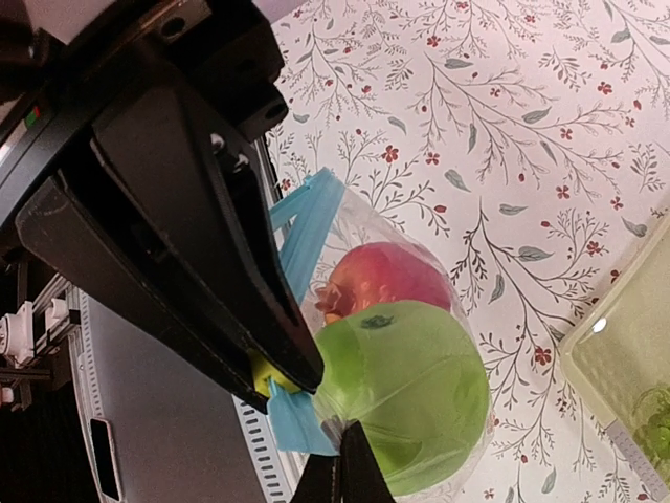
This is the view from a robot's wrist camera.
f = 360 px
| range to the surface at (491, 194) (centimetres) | 31 |
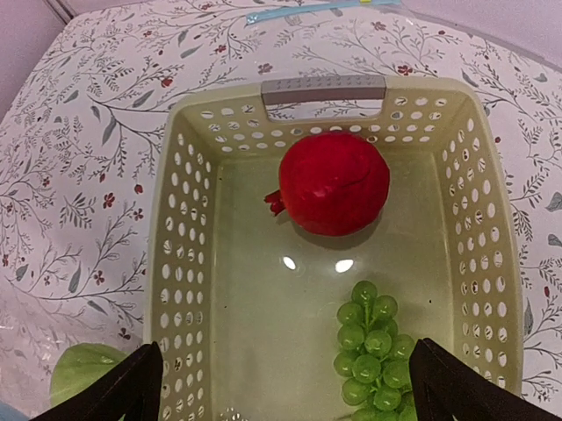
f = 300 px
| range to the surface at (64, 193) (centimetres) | 29 |
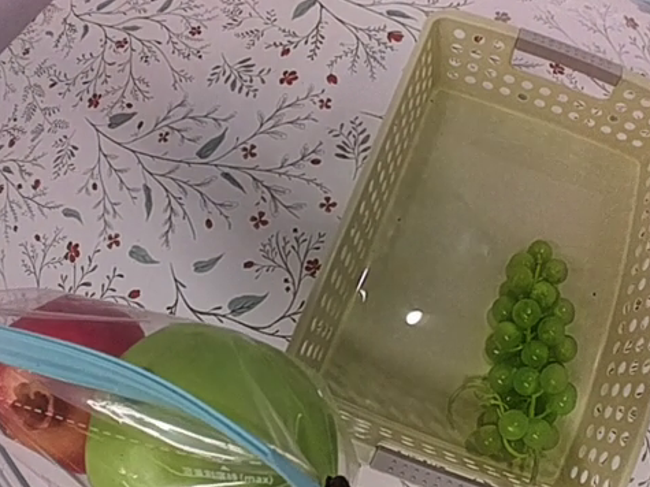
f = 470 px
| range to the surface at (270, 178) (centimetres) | 37 |
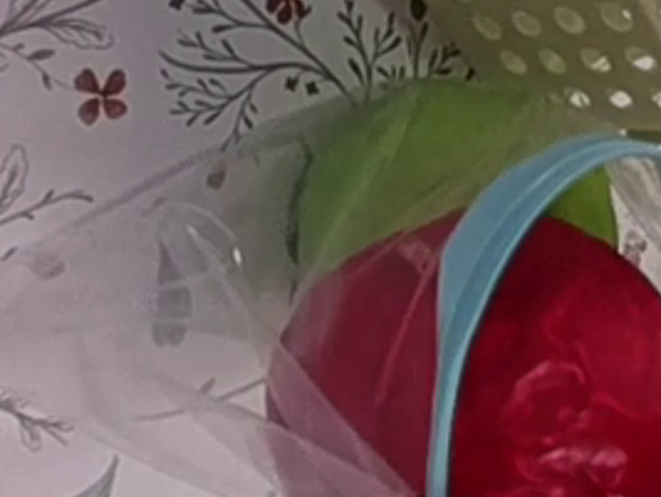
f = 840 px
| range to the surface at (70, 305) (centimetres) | 20 |
